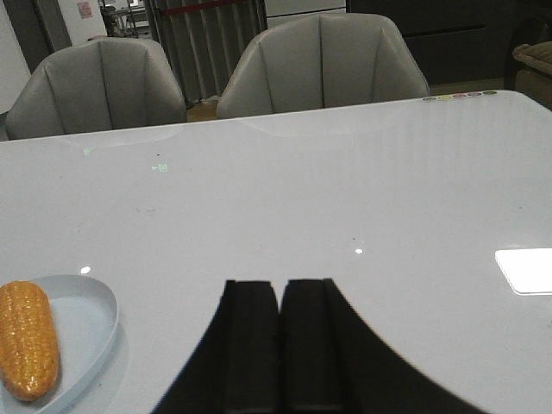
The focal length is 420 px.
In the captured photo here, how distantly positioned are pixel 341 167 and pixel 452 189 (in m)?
0.15

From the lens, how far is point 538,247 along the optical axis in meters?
0.40

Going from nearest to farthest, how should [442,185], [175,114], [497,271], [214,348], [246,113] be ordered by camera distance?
[214,348]
[497,271]
[442,185]
[246,113]
[175,114]

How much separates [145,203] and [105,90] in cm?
76.6

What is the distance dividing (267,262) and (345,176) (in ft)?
0.68

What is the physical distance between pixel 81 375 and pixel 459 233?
36.3 centimetres

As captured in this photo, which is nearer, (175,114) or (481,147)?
(481,147)

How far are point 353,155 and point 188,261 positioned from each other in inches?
12.28

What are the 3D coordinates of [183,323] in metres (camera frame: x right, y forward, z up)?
(-0.078, 0.371, -0.110)

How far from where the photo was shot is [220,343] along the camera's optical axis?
0.09 m

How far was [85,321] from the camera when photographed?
1.282 feet

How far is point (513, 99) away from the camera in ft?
2.52

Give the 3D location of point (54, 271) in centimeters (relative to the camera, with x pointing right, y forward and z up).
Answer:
(-24.0, 47.1, -8.2)

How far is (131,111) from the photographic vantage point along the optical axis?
3.932ft

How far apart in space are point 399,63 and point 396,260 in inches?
25.40

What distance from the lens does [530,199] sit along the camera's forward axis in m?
0.47

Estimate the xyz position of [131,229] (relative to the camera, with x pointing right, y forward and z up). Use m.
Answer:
(-0.176, 0.529, -0.041)

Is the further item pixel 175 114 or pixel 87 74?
pixel 87 74

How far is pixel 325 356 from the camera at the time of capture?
0.08m

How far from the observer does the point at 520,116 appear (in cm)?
69.7

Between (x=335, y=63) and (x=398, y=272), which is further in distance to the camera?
(x=335, y=63)

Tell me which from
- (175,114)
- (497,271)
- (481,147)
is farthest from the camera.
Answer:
(175,114)

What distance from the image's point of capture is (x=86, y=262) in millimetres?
477
